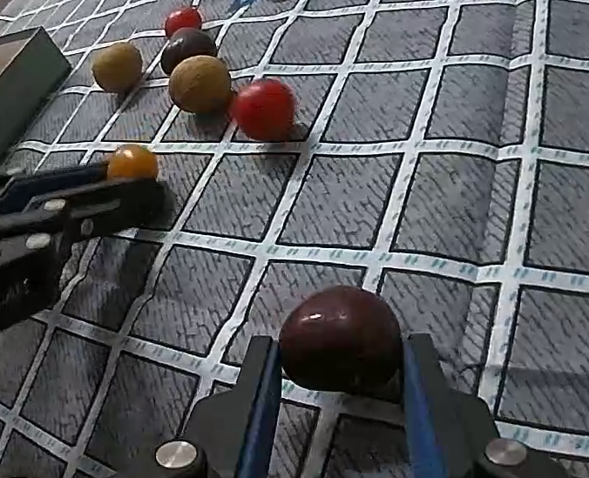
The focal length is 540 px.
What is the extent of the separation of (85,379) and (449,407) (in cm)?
13.1

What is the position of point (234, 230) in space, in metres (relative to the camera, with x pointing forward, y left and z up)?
(0.182, 0.020, 0.003)

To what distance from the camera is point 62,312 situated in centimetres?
19.4

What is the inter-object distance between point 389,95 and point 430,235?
0.217 ft

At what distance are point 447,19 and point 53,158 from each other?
20.4 centimetres

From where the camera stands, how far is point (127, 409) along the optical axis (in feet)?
0.522

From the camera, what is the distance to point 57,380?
177mm

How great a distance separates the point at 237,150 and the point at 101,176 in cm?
5.5

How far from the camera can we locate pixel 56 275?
131mm

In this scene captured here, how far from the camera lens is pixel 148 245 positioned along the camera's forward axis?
19.5 centimetres

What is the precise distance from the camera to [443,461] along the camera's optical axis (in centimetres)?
7.5

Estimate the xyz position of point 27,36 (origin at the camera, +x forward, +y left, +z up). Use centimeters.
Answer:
(30.8, 18.1, 13.2)

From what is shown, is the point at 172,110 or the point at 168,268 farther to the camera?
the point at 172,110

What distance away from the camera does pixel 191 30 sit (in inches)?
9.31

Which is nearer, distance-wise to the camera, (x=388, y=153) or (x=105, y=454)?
(x=105, y=454)

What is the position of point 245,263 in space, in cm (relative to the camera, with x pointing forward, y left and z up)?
(17.4, 1.6, -0.8)

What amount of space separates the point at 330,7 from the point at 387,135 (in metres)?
0.097

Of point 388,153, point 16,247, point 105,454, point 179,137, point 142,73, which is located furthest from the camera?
point 142,73

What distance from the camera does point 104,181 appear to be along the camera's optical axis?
0.601 ft

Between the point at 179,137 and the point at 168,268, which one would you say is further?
the point at 179,137

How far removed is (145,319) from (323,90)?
0.360ft

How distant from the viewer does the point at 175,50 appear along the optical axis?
23.3 centimetres

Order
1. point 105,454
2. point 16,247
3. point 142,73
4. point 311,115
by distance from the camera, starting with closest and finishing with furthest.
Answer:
1. point 16,247
2. point 105,454
3. point 311,115
4. point 142,73
